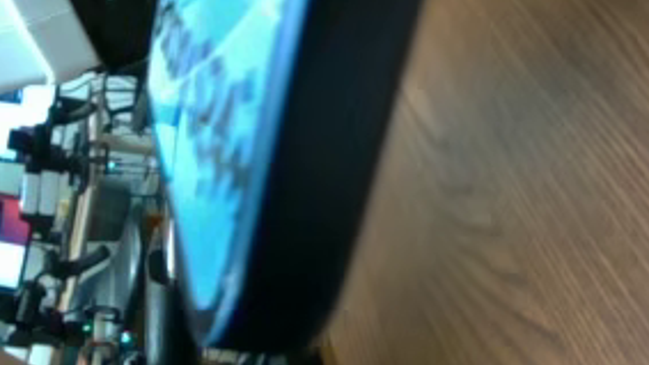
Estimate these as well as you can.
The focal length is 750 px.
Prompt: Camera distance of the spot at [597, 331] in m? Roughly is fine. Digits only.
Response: 0.31

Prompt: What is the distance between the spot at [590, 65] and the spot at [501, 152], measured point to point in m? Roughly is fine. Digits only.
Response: 0.07

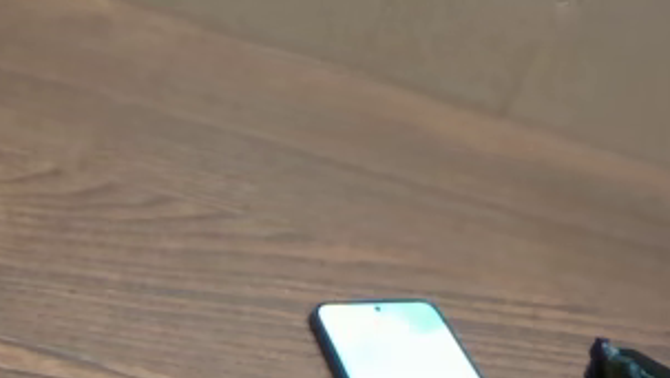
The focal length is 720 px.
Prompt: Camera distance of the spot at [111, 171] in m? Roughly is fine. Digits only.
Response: 0.39

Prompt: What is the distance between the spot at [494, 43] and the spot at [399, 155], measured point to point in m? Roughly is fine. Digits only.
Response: 0.17

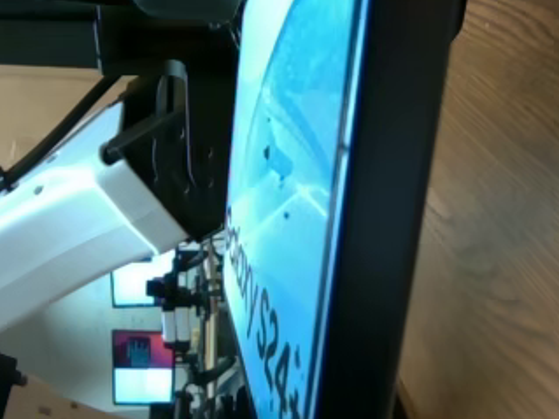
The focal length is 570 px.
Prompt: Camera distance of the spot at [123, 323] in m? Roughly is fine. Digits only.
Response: 3.62

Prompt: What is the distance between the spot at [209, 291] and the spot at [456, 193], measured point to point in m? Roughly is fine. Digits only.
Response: 2.35

